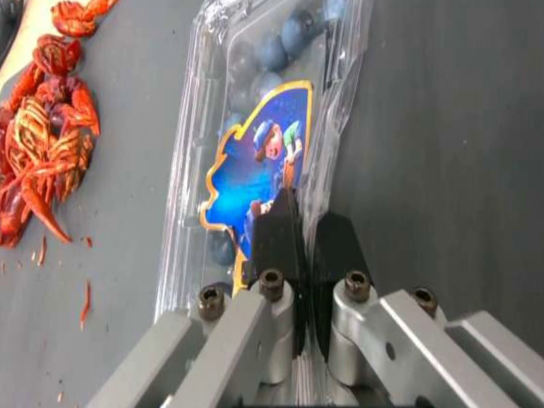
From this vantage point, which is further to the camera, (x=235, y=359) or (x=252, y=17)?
(x=252, y=17)

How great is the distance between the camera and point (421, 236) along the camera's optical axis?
0.122m

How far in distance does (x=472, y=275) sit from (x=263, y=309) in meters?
0.082

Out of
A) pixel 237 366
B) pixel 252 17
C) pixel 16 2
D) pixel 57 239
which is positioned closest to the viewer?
pixel 237 366

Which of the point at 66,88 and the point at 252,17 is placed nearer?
the point at 252,17

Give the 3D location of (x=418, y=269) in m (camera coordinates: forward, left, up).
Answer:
(0.120, -0.057, -0.019)

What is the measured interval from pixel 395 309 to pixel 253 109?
11.7 cm

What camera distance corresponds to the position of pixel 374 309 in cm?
8.2

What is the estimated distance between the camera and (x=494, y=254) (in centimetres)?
10.9

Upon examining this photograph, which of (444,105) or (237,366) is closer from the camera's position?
(237,366)

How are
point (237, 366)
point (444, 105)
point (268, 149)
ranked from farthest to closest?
1. point (268, 149)
2. point (444, 105)
3. point (237, 366)

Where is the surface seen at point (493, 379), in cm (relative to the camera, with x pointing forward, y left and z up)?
(6.9, -5.0, -3.0)

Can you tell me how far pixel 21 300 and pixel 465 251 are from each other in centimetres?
35.5

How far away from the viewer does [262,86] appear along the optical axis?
0.169m

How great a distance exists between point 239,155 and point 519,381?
132 millimetres

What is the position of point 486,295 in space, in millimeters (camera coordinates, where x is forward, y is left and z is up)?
(108, -75, -24)

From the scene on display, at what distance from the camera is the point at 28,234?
309 millimetres

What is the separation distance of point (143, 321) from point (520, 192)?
0.199 meters

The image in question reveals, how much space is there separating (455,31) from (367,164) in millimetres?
58

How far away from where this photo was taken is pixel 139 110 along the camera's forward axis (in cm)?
25.3

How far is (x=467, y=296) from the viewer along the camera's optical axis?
0.111m

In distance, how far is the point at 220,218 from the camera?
16.4cm

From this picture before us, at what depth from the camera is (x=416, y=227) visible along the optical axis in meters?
0.124
